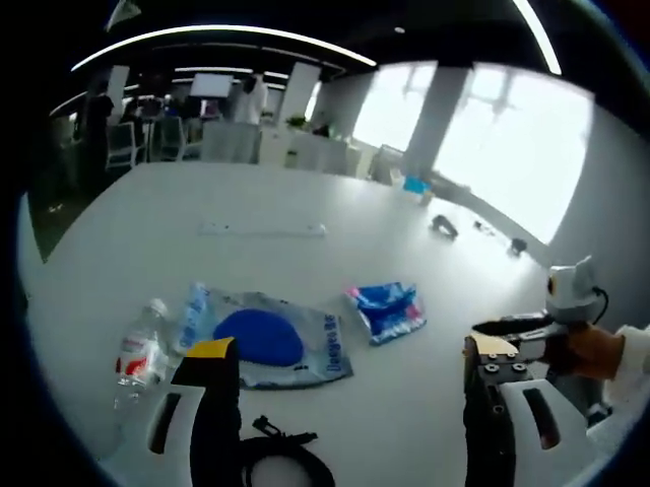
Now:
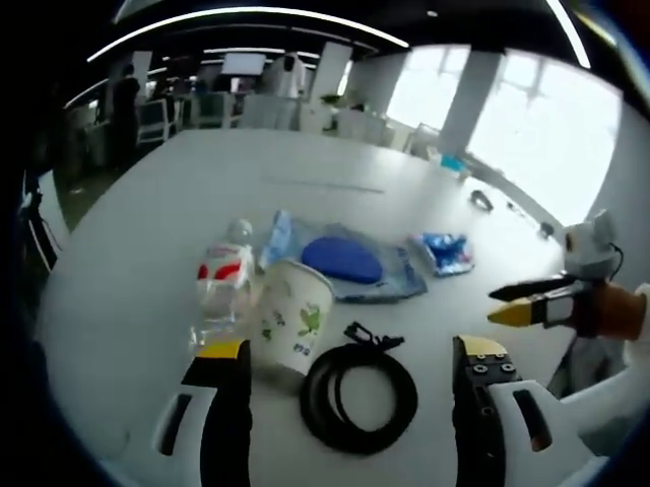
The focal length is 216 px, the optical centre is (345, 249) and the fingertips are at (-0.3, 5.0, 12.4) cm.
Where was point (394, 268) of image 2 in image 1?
[317, 344]
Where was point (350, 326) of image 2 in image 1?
[258, 419]
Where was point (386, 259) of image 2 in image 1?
[310, 332]
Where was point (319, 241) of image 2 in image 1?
[235, 316]
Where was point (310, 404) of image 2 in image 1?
out of view
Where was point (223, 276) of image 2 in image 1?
[132, 371]
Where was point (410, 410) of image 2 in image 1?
out of view
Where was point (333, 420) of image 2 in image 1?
out of view
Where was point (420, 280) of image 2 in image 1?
[345, 361]
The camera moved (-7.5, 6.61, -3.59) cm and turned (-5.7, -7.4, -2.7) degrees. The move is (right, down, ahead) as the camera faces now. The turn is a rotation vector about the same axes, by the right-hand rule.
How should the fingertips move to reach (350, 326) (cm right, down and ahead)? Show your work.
Match in image 1: (258, 419)
Lens distortion: too large to triangulate
Estimated depth ≈ 20.6 cm
Right of the camera ≈ 0.5 cm
Down from the camera ≈ 7.6 cm
Offset = (right, down, depth) - fingertips = (0.5, 7.6, 20.6) - (-0.3, 5.0, 12.4) = (0.8, 2.6, 8.2) cm
Would the fingertips close on that exact spot? no
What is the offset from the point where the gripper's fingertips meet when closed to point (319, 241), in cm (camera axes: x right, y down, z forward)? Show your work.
Match in image 1: (235, 316)
Lens distortion: too large to triangulate
Estimated depth ≈ 29.6 cm
Right of the camera = (x - centre x) * depth / focal length = (319 - 345) * 29.6 / 216 = -3.6 cm
Down from the camera = (y - centre y) * depth / focal length = (241 - 249) * 29.6 / 216 = -1.1 cm
Offset = (right, down, depth) - fingertips = (-3.6, -1.1, 29.6) - (-0.3, 5.0, 12.4) = (-3.3, -6.1, 17.2) cm
Would the fingertips close on that exact spot? no
